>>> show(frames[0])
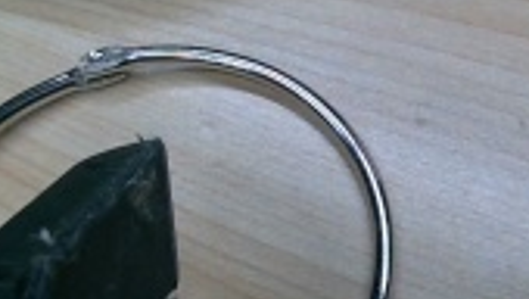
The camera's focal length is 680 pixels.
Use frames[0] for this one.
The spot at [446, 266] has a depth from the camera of 122 mm.
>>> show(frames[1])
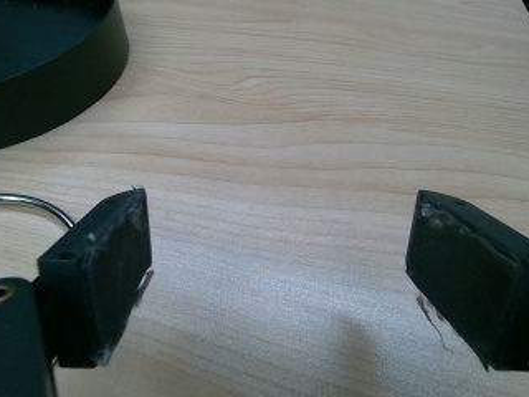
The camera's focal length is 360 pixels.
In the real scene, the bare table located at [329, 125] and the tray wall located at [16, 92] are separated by 141 mm, point to point.
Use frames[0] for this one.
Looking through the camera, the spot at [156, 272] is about 92 mm away.
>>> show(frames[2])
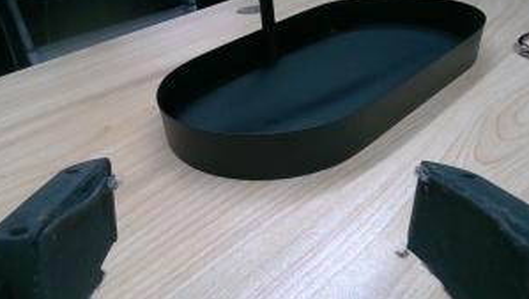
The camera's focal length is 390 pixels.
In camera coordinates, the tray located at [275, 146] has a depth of 212 mm.
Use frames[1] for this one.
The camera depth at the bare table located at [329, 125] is 181 mm.
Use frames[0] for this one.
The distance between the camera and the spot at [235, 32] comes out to 150 mm.
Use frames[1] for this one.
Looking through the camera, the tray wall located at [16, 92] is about 145 mm away.
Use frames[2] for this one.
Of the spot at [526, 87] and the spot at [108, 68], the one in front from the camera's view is the spot at [526, 87].
